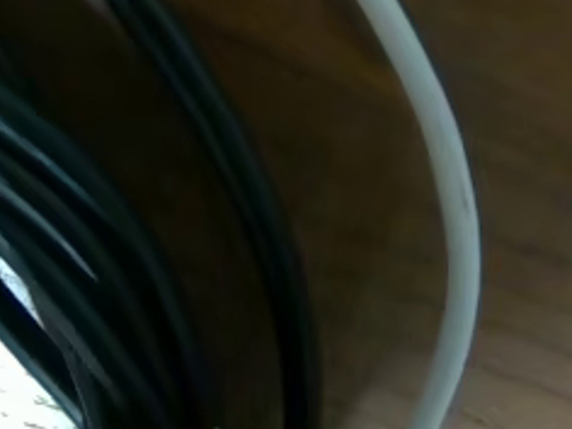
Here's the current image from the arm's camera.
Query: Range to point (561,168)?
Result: 9.3 cm
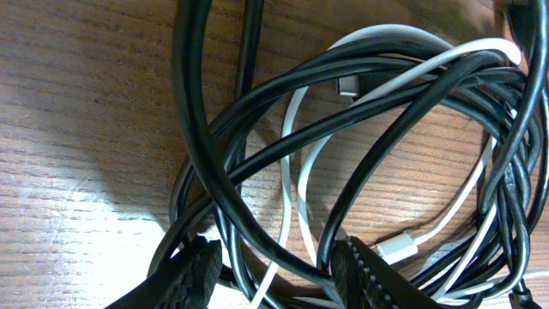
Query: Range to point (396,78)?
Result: 8.7 cm
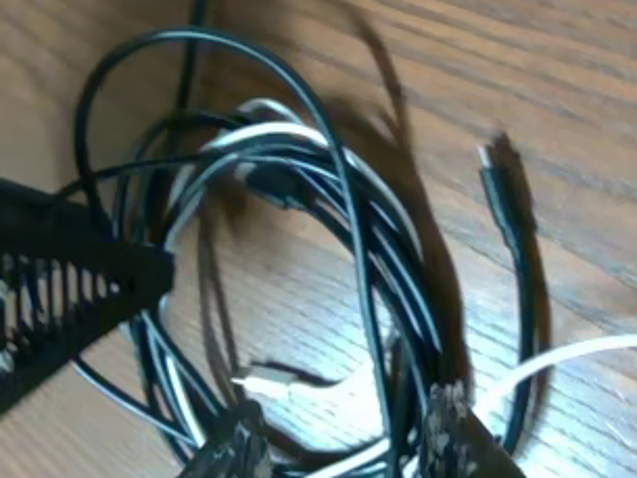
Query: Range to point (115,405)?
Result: 30.1 cm
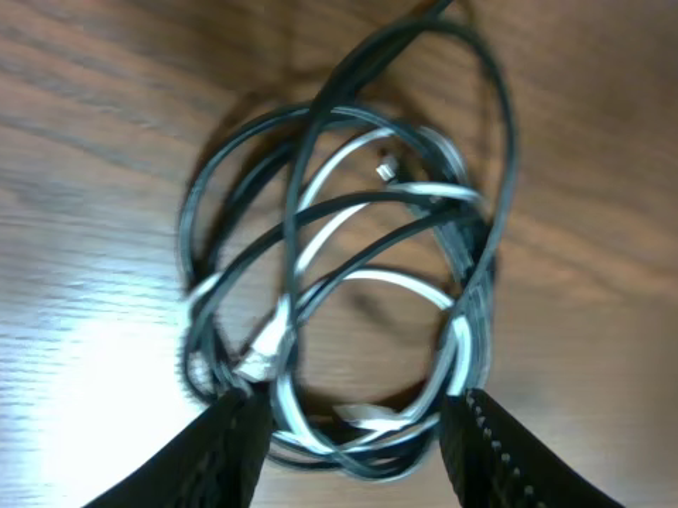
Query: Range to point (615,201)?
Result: 23.1 cm
